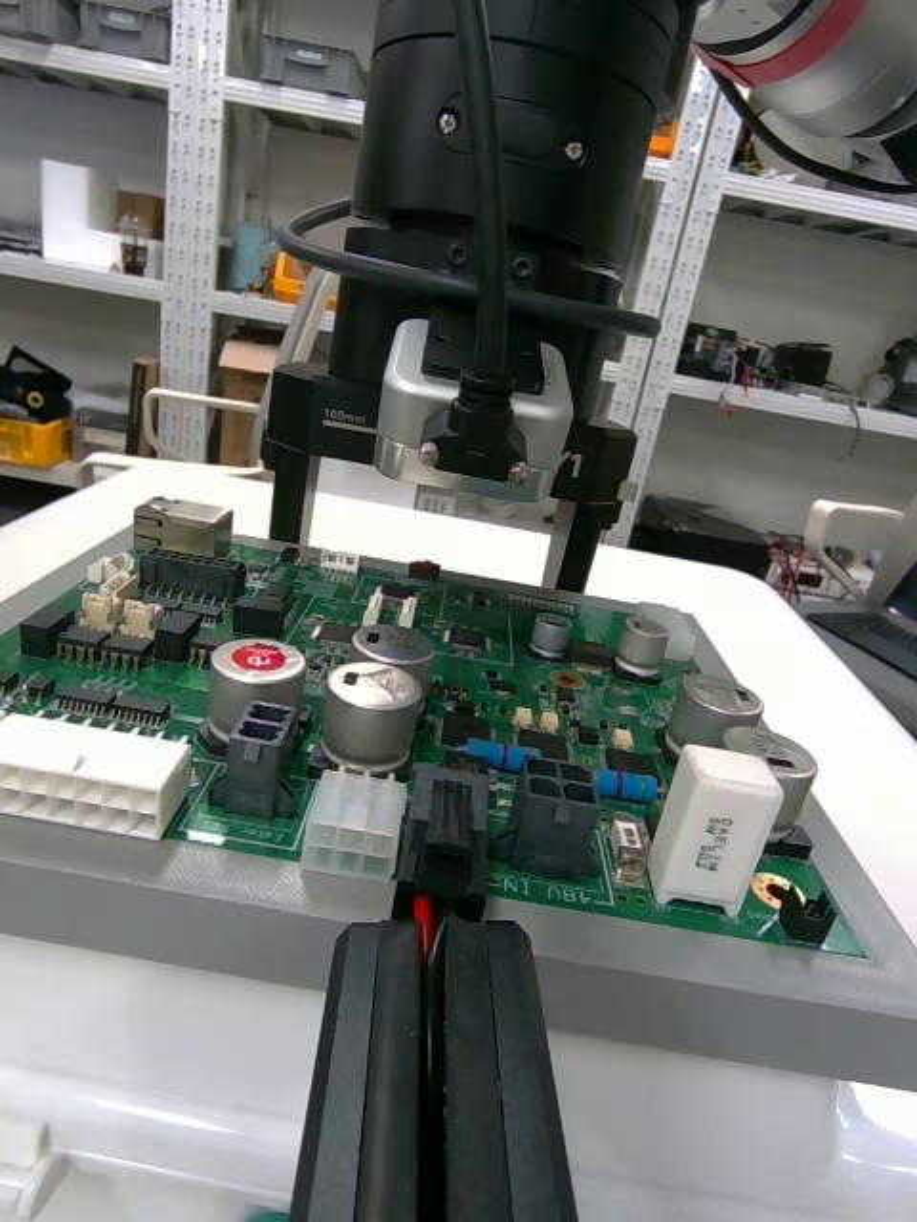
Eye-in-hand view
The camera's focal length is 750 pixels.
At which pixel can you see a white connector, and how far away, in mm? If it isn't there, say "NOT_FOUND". [356, 835], 113 mm
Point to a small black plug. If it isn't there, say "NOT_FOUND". [446, 839]
